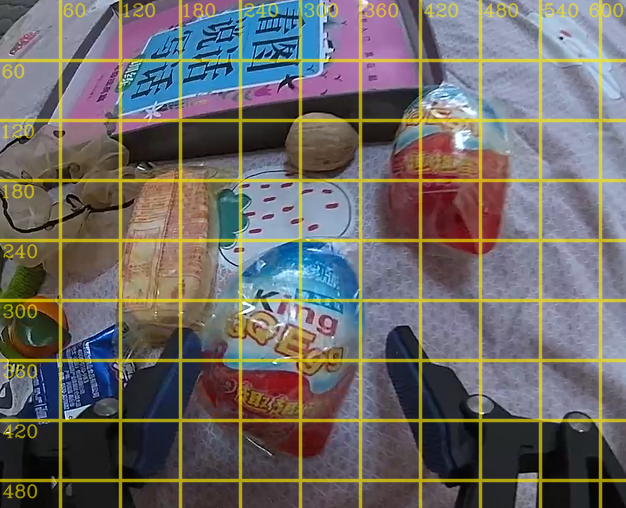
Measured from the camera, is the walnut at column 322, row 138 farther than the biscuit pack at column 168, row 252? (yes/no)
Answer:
yes
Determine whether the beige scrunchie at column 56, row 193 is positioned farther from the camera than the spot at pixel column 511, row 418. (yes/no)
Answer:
yes
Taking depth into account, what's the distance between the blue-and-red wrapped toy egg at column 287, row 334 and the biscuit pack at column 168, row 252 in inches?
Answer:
2.7 inches
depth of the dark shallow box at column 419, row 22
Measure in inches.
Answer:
7.5 inches
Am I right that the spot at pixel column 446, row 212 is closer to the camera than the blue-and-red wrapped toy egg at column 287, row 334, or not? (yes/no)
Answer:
no
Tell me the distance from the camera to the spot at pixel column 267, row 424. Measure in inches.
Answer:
3.9 inches
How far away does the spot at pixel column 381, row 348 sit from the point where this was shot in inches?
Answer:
5.4 inches
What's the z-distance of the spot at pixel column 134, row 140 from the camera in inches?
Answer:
7.2 inches
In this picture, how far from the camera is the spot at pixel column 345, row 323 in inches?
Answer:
4.2 inches
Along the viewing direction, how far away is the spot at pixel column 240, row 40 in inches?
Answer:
9.4 inches
